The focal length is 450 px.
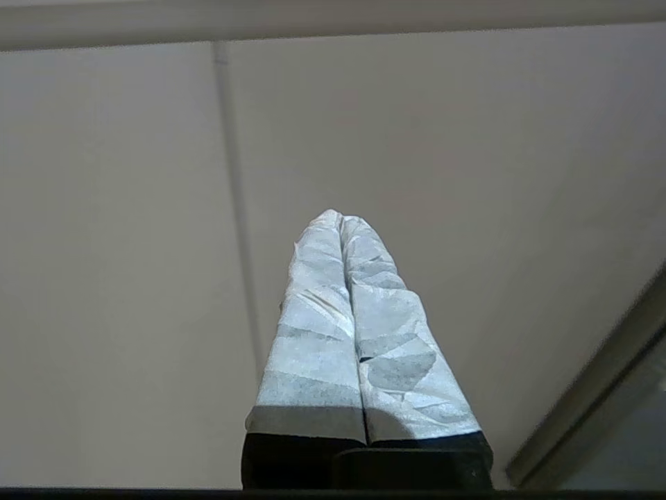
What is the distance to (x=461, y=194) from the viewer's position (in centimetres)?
44.6

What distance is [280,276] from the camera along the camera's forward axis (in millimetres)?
462

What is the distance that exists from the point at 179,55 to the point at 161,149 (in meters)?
0.071

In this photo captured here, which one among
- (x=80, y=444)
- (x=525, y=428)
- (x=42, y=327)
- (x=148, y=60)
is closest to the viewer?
(x=148, y=60)

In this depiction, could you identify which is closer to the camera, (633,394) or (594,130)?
(594,130)

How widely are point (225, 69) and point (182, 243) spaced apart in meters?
0.162

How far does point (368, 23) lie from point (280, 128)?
9.7 centimetres

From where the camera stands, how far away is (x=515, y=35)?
35.5 centimetres

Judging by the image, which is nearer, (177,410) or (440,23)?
(440,23)

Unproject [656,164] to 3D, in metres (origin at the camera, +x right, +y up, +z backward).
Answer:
(0.330, 0.088, -0.488)

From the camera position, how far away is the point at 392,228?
0.450 m

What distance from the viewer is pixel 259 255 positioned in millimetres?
440

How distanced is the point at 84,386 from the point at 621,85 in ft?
2.067

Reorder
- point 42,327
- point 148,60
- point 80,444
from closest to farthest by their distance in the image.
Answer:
point 148,60
point 42,327
point 80,444

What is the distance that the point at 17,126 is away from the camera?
0.297m

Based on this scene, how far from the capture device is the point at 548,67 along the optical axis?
14.97 inches

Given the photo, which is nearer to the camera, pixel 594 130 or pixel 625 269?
pixel 594 130

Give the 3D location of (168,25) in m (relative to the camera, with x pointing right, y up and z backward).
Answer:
(-0.107, 0.145, -0.285)

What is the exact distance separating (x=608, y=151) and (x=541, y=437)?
697mm

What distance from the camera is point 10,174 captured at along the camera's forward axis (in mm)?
318

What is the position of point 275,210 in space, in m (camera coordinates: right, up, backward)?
(-0.053, 0.036, -0.404)

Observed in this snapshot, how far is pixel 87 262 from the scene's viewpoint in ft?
1.272

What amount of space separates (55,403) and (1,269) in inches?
9.17
